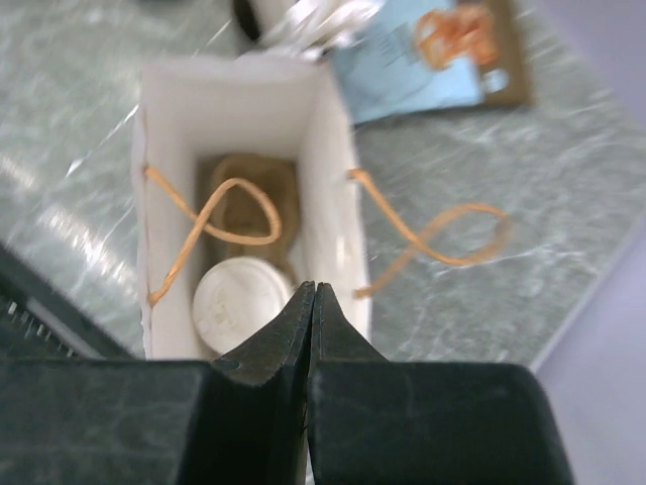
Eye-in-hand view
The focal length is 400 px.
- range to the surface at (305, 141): 39.1 centimeters
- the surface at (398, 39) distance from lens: 50.5 centimeters
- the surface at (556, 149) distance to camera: 56.3 centimeters
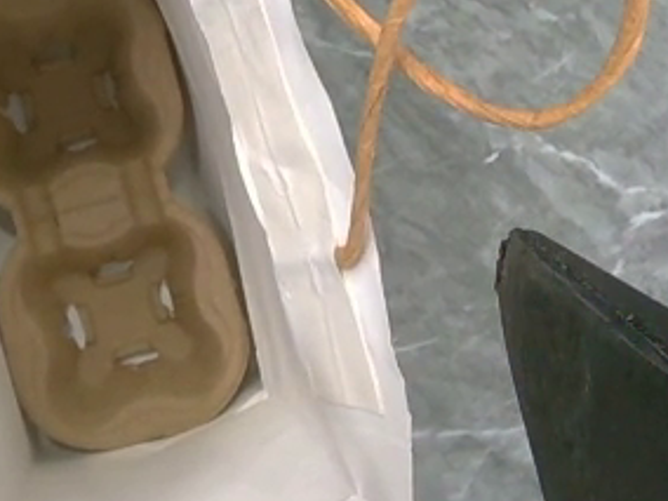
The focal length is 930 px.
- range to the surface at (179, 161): 43.6 centimeters
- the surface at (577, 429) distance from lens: 12.0 centimeters
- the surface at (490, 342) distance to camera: 49.9 centimeters
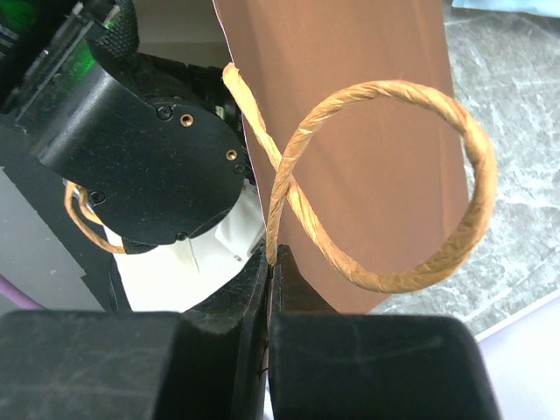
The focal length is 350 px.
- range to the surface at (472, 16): 39.4 centimeters
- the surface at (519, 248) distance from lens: 46.3 centimeters
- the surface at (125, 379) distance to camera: 3.0 centimeters
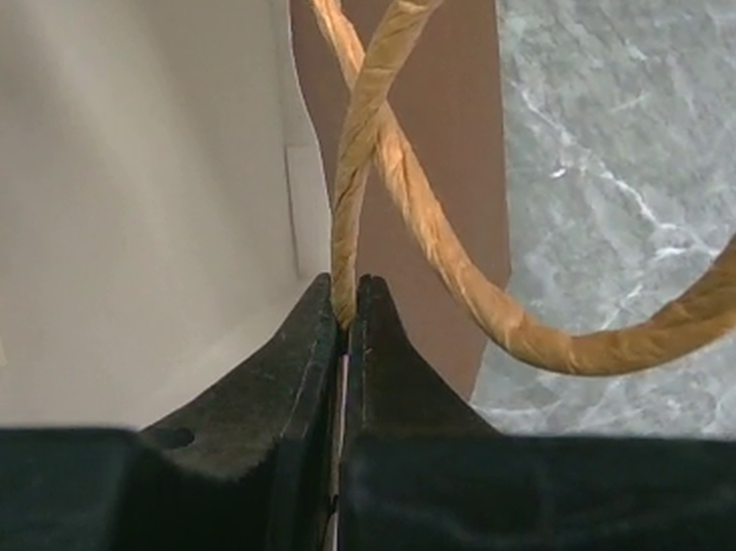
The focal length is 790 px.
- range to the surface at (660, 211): 47.1 centimeters
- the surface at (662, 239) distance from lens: 47.6 centimeters
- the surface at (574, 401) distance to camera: 48.1 centimeters
